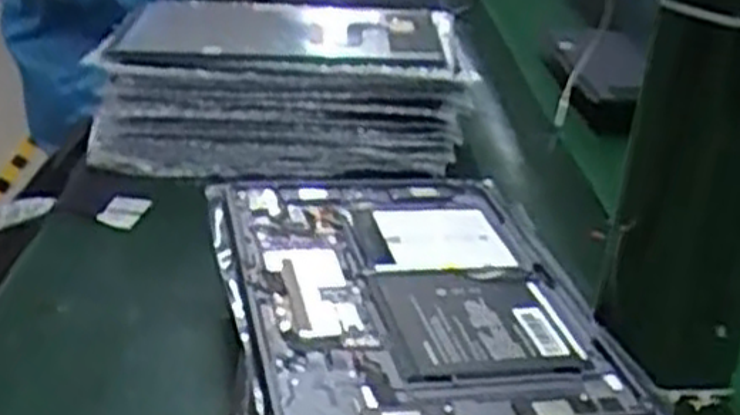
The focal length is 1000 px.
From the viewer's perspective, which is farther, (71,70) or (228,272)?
(71,70)

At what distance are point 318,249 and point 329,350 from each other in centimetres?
10.8

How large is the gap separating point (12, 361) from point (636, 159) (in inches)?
20.43

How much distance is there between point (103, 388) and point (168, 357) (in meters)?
0.042

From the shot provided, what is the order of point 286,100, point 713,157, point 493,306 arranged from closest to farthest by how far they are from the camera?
point 493,306
point 713,157
point 286,100

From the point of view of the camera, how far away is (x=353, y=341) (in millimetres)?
473

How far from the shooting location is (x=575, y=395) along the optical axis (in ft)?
1.440

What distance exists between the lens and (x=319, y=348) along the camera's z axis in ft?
1.525

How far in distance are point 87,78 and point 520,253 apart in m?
1.076

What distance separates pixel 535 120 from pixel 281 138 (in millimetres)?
287

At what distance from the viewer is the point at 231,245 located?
21.87 inches

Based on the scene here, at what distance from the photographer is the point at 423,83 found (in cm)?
75.2

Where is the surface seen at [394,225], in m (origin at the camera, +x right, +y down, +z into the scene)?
(0.015, 0.011, 0.604)

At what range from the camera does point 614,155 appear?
2.667ft

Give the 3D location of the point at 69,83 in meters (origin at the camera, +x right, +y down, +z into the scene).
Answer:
(-0.454, -0.188, 1.518)

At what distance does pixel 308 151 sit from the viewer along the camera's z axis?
2.565ft

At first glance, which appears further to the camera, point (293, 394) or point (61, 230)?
point (61, 230)

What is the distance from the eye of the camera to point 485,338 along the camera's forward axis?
1.593ft

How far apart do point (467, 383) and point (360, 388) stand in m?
0.049

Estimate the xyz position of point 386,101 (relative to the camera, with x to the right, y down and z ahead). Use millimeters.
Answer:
(12, -81, 759)

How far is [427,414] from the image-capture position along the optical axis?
42.4 centimetres

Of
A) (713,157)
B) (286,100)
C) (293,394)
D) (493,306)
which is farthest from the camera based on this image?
(286,100)

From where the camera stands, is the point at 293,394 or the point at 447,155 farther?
the point at 447,155
